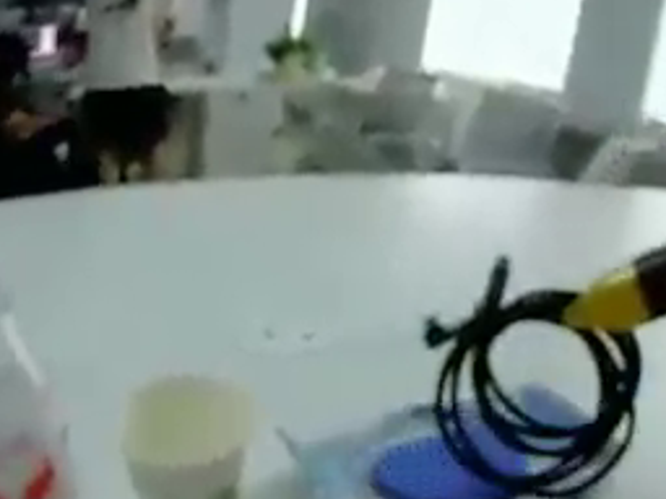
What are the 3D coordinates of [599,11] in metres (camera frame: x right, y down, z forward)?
(1.428, -1.446, 2.721)

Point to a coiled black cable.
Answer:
[539,401]

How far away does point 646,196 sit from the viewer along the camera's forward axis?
1341 millimetres

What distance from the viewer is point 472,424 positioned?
1.177 feet

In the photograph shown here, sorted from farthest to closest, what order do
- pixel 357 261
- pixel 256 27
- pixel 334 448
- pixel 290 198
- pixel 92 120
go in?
pixel 256 27 > pixel 92 120 > pixel 290 198 > pixel 357 261 > pixel 334 448

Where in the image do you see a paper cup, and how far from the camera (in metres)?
[191,461], 0.230 metres

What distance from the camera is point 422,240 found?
0.762 metres

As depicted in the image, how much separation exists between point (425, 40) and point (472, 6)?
0.664 m

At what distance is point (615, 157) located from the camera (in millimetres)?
1335

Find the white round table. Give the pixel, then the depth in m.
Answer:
(381, 245), 0.727 m

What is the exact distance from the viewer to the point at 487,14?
3732mm

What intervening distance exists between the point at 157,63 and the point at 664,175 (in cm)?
251.6

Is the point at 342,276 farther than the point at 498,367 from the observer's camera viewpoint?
Yes

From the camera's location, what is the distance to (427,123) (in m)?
2.787

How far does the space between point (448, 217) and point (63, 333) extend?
613mm

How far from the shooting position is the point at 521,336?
513mm

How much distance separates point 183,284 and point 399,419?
0.993 ft

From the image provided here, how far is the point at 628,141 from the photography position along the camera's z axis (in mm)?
1322

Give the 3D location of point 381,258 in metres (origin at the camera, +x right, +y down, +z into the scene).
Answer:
(0.059, 0.011, 0.682)

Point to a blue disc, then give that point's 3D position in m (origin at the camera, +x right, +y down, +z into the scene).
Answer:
(433, 487), at (0.057, 0.141, 0.304)

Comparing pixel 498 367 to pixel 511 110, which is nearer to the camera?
pixel 498 367
